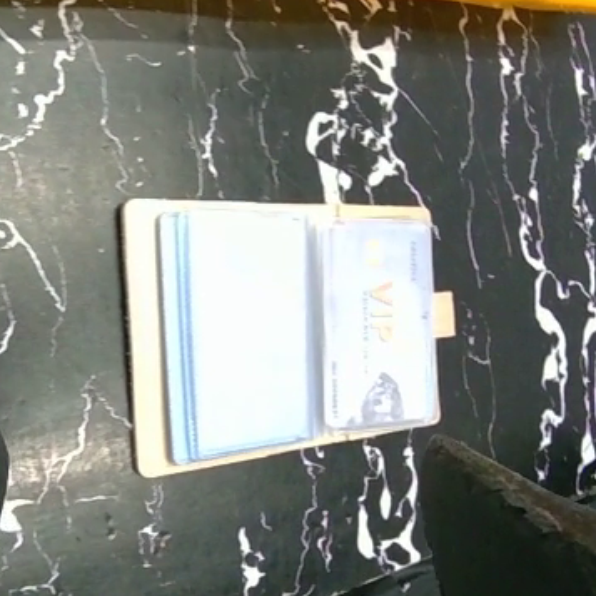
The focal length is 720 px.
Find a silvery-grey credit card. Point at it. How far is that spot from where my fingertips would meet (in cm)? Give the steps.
Where the fingertips would meet: pixel (207, 445), depth ≈ 14.9 cm
Silvery-grey credit card: pixel (376, 252), depth ≈ 31.9 cm
Ahead = object depth - fingertip depth = 31.9 - 14.9 = 17.0 cm
Right of the fingertips ≈ 7.2 cm
Down from the fingertips ≈ -6.5 cm
Distance = √(ahead² + right² + down²) = √(17.0² + 7.2² + (-6.5)²) = 19.6 cm
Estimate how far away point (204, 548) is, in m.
0.291
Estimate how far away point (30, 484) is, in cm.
25.3
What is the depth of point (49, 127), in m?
0.252
